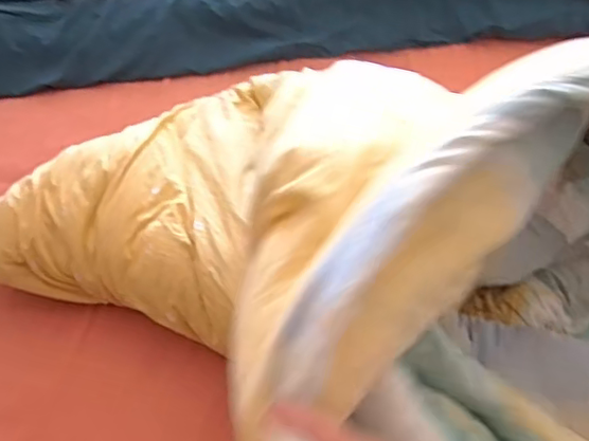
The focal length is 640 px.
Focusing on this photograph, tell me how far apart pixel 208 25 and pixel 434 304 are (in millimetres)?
842

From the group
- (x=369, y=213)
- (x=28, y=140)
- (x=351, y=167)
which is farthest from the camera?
(x=28, y=140)

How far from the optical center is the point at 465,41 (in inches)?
46.46

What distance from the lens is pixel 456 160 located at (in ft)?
1.478

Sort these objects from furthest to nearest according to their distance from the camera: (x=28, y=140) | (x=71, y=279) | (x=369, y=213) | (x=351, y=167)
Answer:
(x=28, y=140)
(x=71, y=279)
(x=351, y=167)
(x=369, y=213)

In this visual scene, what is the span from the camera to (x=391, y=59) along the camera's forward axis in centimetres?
118.1

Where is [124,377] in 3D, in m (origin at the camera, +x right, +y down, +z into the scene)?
(-0.224, 0.205, 0.856)

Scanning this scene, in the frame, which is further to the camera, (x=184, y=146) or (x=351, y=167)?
(x=184, y=146)

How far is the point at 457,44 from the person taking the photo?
3.880 ft

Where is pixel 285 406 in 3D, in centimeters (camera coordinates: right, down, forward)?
(-0.6, 11.7, 41.1)

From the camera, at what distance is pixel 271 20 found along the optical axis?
1.172 meters

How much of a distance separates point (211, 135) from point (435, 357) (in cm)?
50.1

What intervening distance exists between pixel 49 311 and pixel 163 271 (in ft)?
0.687

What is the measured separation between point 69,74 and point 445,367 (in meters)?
0.899

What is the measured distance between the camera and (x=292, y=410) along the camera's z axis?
409 mm

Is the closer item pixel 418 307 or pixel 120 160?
pixel 418 307

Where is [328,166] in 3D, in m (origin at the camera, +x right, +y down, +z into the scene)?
(0.031, -0.049, 0.563)

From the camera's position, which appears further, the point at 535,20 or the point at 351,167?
the point at 535,20

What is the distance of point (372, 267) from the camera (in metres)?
0.431

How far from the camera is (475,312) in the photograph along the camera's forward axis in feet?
2.706

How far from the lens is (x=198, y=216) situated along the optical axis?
2.698 feet

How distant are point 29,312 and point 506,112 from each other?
714 mm

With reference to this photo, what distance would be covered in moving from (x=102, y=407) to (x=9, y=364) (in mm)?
143
